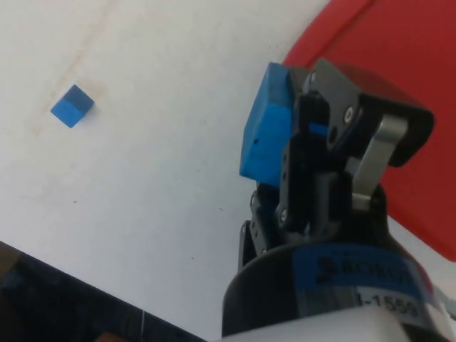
From the small blue block at pixel (71, 105) to the red tray at pixel (406, 64) it is 34.2 cm.
The real-world length of the small blue block at pixel (71, 105) comes to approximately 4.0 cm.
The depth of the red tray at pixel (406, 64) is 41.8 cm.
